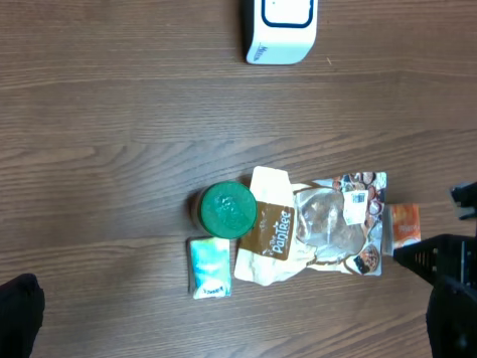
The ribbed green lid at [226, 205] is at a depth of 14.5 inches.
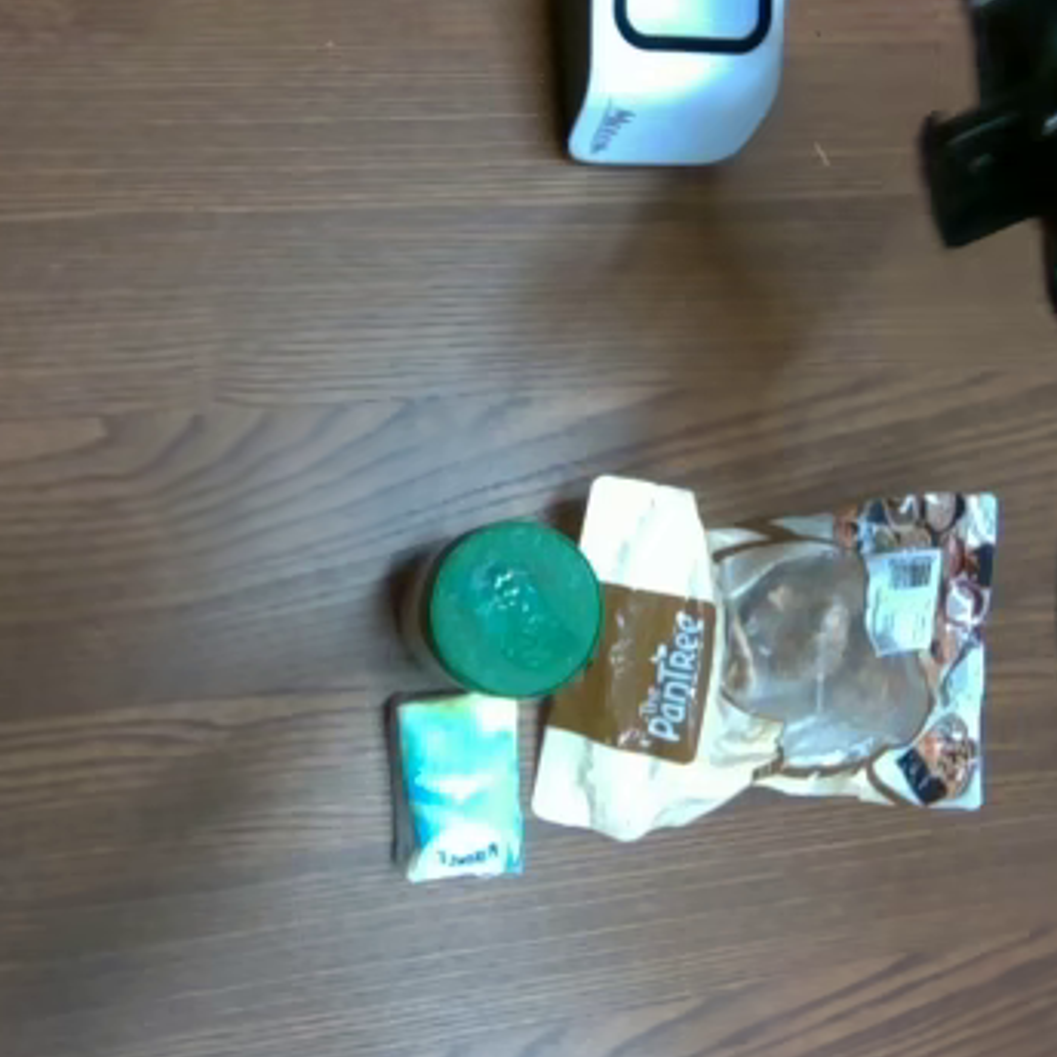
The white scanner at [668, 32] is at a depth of 16.7 inches.
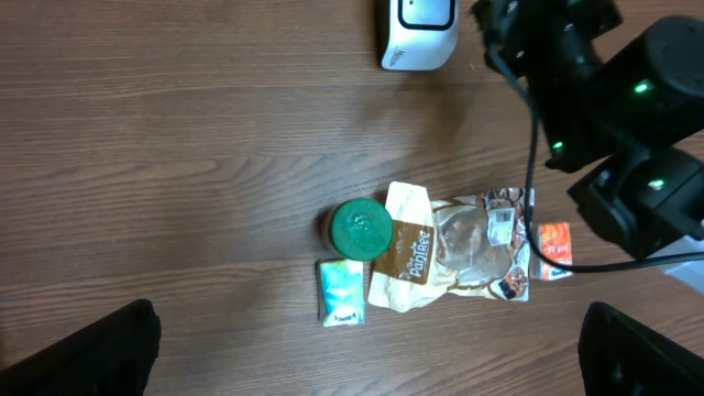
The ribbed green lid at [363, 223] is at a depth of 14.5 inches.
